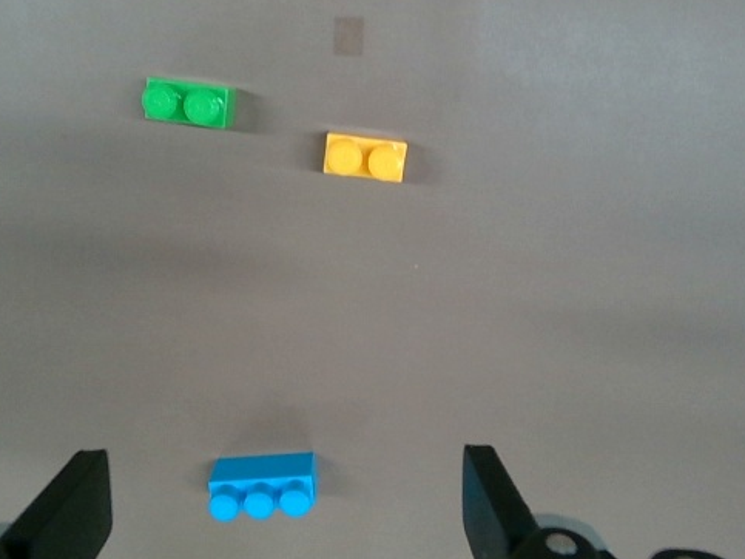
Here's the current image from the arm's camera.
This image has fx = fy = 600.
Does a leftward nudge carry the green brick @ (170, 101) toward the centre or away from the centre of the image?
away from the centre

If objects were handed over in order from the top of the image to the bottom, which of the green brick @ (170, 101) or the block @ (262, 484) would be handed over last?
the block

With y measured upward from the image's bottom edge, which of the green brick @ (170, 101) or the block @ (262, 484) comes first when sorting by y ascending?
the block

